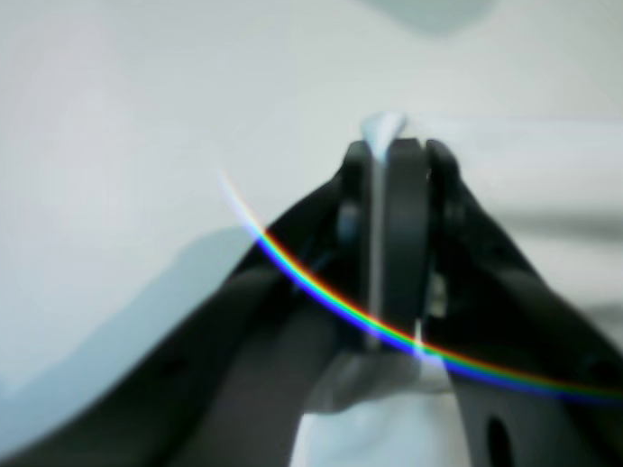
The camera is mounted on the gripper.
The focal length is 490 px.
the point at (x=284, y=175) distance from lens: 8.4 inches.
less depth (the point at (x=424, y=34) vs the point at (x=398, y=260)): The point at (x=398, y=260).
viewer distance to the point at (x=555, y=57): 9.2 inches.
depth reading for the point at (x=91, y=225): 8.1 inches.
